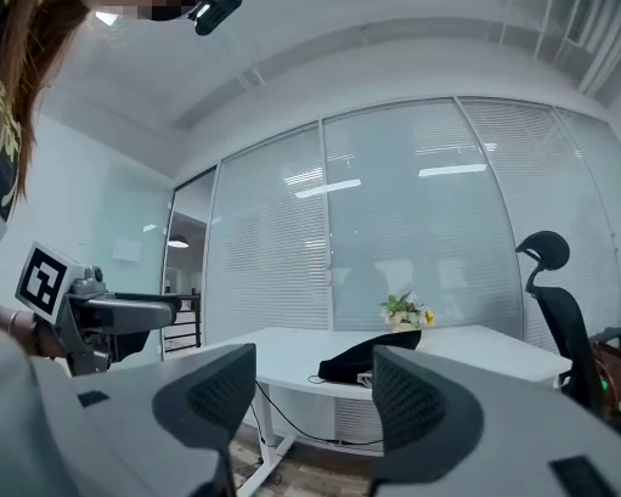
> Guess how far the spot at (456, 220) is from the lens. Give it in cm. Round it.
85 centimetres or so.
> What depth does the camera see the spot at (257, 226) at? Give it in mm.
Somewhere near 1357 millimetres.
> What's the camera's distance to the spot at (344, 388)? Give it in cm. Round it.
The spot at (344, 388) sits about 36 centimetres away.
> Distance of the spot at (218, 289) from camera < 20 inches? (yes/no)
no
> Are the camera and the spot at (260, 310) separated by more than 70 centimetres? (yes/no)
yes
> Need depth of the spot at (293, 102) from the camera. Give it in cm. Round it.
Around 155 centimetres.
